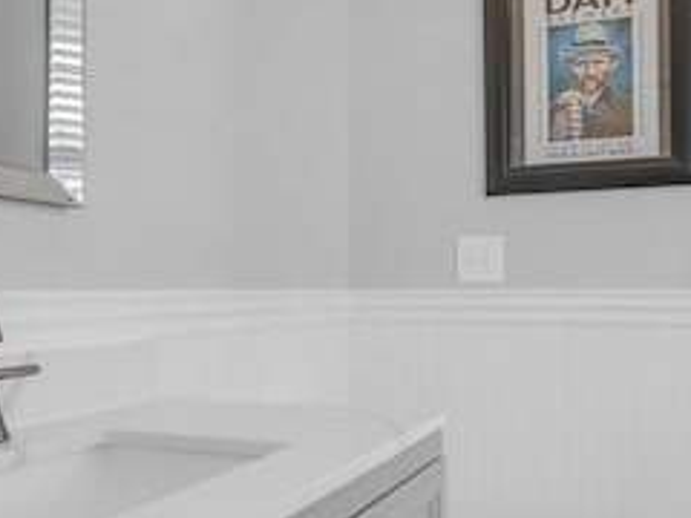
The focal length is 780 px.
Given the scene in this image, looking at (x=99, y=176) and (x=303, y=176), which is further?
(x=303, y=176)

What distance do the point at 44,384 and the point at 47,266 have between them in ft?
0.58

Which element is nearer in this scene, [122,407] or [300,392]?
[122,407]

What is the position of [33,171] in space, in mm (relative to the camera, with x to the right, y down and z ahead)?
(-446, -128, 1211)

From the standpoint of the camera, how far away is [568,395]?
1.88m

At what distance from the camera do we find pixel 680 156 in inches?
68.3

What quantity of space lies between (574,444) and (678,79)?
2.99ft

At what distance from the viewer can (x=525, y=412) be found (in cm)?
193

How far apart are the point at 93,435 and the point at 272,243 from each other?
2.56 ft

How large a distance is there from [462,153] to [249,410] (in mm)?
1031

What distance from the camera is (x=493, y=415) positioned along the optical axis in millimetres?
1966

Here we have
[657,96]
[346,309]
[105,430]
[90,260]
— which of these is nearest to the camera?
[105,430]

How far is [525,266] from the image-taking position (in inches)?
75.7

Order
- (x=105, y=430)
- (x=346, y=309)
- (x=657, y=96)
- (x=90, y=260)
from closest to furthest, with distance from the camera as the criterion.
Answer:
(x=105, y=430)
(x=90, y=260)
(x=657, y=96)
(x=346, y=309)

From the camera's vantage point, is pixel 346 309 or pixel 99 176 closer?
pixel 99 176

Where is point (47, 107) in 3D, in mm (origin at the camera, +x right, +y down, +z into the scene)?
(-440, -228, 1252)

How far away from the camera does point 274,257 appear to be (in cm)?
181

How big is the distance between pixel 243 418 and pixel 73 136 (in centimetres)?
52

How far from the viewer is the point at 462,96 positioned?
2.01 m

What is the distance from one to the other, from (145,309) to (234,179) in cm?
37

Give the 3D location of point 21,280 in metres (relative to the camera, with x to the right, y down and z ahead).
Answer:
(-0.46, 0.03, 1.20)

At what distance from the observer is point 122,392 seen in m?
1.35

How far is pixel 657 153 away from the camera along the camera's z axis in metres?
1.77
